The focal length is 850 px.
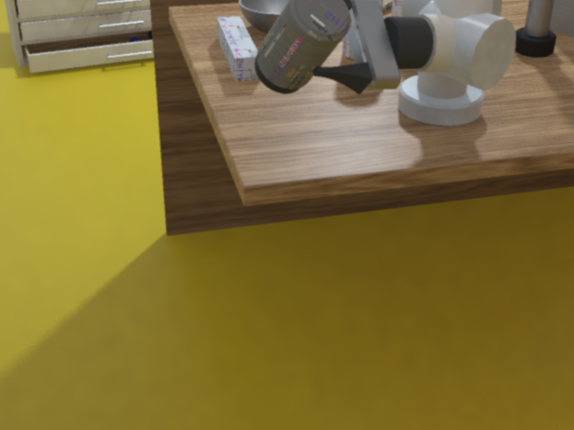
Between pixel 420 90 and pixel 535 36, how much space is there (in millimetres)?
355

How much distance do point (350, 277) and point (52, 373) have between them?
759 millimetres

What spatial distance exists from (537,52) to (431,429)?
773 mm

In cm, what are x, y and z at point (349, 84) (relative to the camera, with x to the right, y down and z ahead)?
(7.9, -16.6, 107.6)

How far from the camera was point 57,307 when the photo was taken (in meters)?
2.043

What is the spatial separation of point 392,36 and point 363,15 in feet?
0.151

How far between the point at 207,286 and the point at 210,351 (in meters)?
0.242

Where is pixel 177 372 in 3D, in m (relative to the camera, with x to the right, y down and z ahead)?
(-0.238, 0.342, 1.858)

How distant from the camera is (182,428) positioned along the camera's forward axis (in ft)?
5.639

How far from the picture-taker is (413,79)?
1.338 m

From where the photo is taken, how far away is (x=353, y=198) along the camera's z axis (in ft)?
7.878

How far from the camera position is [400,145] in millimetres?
1219

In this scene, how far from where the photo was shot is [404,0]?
124.1 cm

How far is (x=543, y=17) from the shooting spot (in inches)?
58.99

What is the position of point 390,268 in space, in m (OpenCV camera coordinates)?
(0.268, 0.139, 2.200)

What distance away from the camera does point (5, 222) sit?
235.9cm

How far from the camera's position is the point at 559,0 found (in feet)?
5.297

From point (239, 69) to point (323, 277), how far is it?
0.880 m
